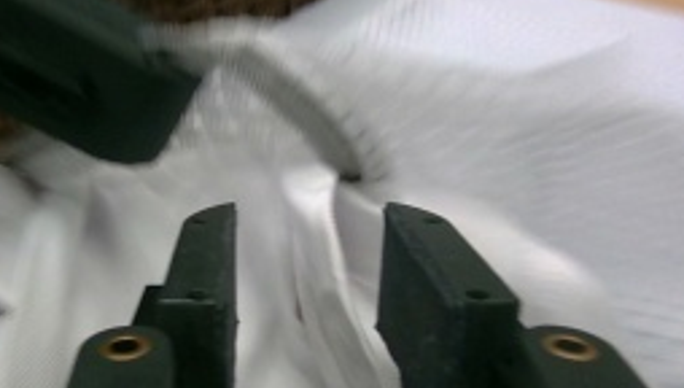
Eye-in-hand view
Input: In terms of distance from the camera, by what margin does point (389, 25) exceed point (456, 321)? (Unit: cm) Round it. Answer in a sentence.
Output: Point (389, 25) is farther from the camera than point (456, 321) by 27cm.
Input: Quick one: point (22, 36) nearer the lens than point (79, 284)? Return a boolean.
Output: True
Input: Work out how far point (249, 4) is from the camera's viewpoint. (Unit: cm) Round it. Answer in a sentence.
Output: The photo places point (249, 4) at a depth of 33cm.
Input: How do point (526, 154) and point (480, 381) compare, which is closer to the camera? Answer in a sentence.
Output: In this photo, of point (526, 154) and point (480, 381), the one closer to the camera is point (480, 381).
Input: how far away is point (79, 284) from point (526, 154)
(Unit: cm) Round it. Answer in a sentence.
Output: The straight-line distance between point (526, 154) and point (79, 284) is 19cm.
